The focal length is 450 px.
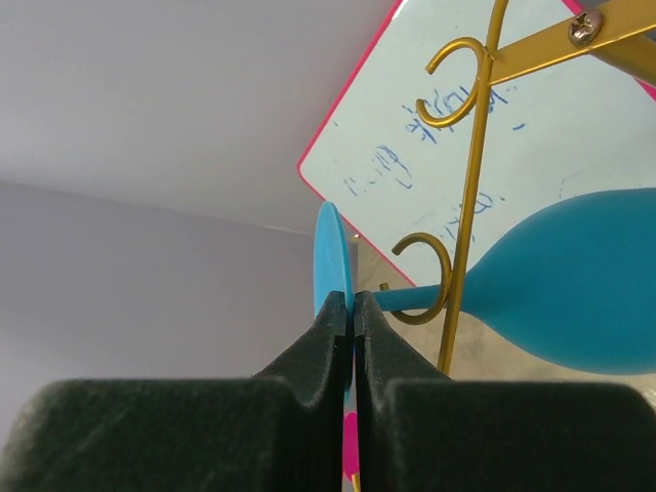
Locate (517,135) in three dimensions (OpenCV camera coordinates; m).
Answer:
(0.176, -0.103, 0.405)

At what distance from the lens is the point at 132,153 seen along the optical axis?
2.320ft

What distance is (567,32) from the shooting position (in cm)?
12.2

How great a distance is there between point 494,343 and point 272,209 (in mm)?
509

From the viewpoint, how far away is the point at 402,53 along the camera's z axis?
1.387 feet

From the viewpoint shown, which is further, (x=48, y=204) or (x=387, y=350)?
(x=48, y=204)

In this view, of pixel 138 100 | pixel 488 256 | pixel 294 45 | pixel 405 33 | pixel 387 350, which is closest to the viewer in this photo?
pixel 387 350

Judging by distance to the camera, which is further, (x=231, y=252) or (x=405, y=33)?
(x=231, y=252)

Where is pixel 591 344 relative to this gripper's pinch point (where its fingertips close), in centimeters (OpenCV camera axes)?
(8.8, 1.8, 0.6)

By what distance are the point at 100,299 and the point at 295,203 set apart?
0.40 metres

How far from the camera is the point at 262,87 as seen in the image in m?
0.54

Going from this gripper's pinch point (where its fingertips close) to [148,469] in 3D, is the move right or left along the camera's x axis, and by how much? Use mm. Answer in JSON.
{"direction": "left", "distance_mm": 20}

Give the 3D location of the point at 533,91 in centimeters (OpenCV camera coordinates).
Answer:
(17.5, -13.1, 36.9)

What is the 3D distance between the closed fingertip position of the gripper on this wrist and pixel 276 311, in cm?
82.5

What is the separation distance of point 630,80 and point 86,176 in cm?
79.7

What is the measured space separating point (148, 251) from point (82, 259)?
11.2cm

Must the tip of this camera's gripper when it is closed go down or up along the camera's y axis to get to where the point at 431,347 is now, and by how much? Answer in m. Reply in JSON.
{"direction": "down", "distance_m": 0.145}

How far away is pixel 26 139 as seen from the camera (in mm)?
684

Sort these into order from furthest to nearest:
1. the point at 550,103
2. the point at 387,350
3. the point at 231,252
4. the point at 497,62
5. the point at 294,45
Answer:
1. the point at 231,252
2. the point at 294,45
3. the point at 550,103
4. the point at 497,62
5. the point at 387,350

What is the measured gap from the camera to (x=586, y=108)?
35.0 centimetres

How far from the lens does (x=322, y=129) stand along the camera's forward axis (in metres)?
0.56

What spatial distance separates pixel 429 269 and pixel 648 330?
47.5 cm

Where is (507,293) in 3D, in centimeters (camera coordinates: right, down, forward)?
(6.7, 1.8, 16.2)

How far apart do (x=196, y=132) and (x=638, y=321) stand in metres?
0.61

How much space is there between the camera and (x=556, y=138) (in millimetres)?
383

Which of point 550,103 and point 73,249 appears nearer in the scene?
point 550,103

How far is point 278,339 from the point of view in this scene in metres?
0.94
